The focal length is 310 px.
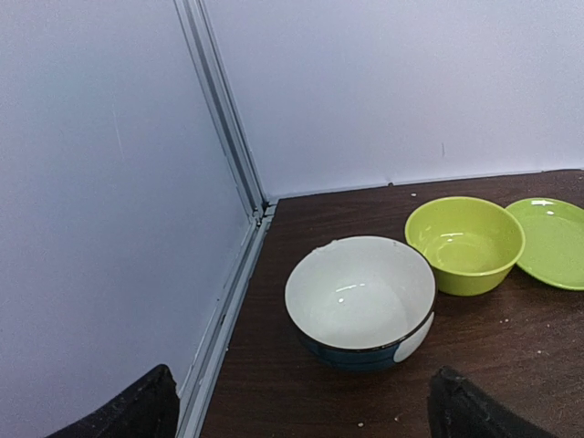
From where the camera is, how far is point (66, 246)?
176 mm

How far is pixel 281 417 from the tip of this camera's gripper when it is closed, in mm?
144

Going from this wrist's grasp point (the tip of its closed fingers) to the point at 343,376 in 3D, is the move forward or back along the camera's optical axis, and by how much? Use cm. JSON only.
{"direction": "forward", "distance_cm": 13.0}

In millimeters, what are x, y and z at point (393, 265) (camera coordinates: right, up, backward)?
(78, -30, -244)

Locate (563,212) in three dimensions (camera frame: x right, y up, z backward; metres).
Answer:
(0.329, 0.020, -0.285)

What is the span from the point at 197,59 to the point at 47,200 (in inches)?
12.17

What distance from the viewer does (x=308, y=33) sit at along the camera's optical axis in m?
0.361

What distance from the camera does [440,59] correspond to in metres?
0.350

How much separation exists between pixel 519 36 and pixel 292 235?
438mm

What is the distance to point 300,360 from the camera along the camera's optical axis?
244 millimetres

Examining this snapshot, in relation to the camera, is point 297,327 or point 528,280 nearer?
point 297,327

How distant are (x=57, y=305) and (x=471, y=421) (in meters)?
0.232

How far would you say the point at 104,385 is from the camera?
18.0 cm

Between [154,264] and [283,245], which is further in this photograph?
[283,245]

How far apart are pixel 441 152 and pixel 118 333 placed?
1.549ft

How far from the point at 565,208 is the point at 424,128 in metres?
0.231

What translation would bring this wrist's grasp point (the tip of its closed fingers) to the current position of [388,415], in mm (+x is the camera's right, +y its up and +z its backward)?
(63, -82, -94)

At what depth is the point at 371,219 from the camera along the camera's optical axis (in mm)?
387

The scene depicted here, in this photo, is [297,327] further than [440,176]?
No

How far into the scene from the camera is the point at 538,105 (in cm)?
34.6

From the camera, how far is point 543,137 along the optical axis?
37.1 centimetres

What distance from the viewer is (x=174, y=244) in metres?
0.307

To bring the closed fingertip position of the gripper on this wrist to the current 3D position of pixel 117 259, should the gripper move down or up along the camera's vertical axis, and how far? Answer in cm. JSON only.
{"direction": "up", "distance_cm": 2.7}

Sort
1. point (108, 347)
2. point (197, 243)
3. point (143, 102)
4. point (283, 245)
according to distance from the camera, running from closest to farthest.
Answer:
point (108, 347) → point (143, 102) → point (197, 243) → point (283, 245)

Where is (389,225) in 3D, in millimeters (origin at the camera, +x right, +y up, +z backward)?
(111, 3, -368)

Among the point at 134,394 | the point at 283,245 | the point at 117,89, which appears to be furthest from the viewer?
the point at 283,245

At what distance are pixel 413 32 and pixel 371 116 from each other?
13.9cm
